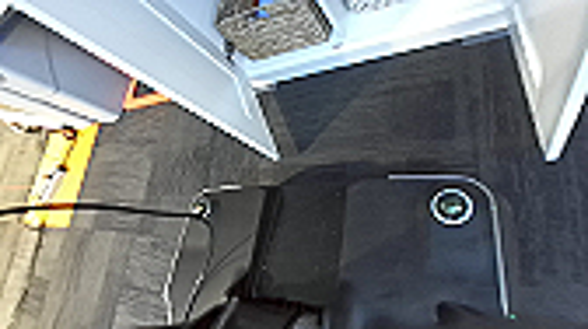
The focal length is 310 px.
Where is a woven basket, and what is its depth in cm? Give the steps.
Pixel: (271, 26)
Edge pixels: (218, 29), (330, 29)
Size in pixels = 330 - 218 = 112 px
Physical size ≈ 35.8 cm
Distance from the camera = focal length × physical size / size in pixels = 310 × 35.8 / 112 = 99.1 cm
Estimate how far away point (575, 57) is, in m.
0.373
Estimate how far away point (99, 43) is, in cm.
53.0
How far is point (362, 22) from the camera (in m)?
0.925
